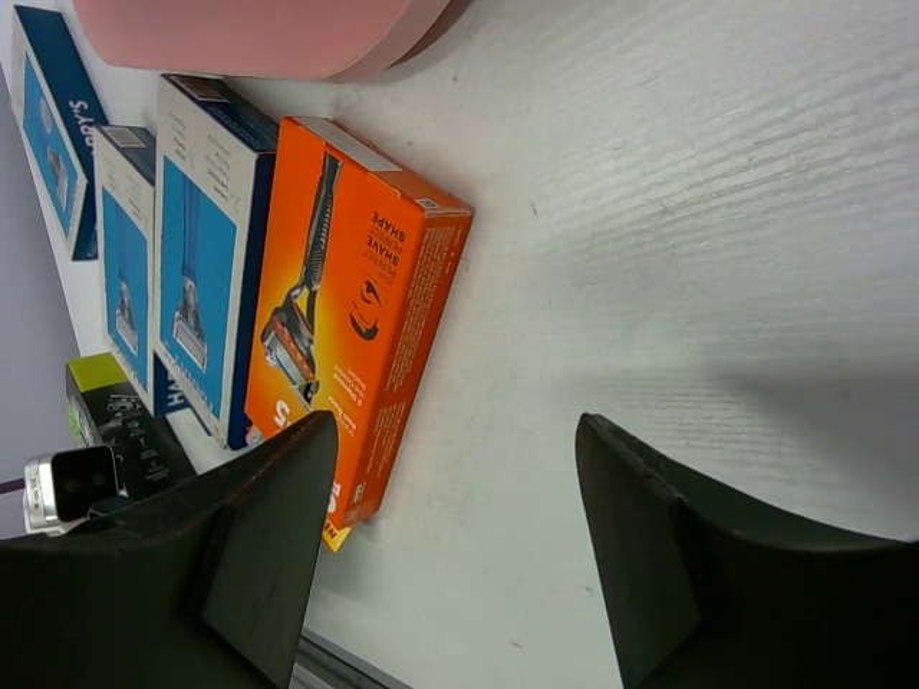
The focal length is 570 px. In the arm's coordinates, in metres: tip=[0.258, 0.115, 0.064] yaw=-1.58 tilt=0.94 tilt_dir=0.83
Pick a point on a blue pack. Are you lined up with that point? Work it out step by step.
Blue pack: pixel (125, 150)
Where the gripper would land if it went straight down: (579, 359)
Offset right in the picture ~ -0.337 m
Offset up in the picture ~ 0.074 m
Picture right, in the arm's axes = (cos(yaw), sin(yaw)) = (cos(-1.58), sin(-1.58)) = (-0.009, -1.000)
Picture up, in the arm's axes = (-sin(yaw), cos(yaw)) = (1.000, -0.009)
Move = offset right * picture right + offset up * picture up = -0.337 * (-0.009, -1.000) + 0.074 * (1.000, -0.009) = (0.077, 0.336) m
New position = tip + move = (0.258, 0.115) + (0.077, 0.336) = (0.335, 0.451) m
Length of the move = sqrt(0.077**2 + 0.336**2) = 0.345 m
Lined up (within 0.02 m)? 0.345 >= 0.02, so no
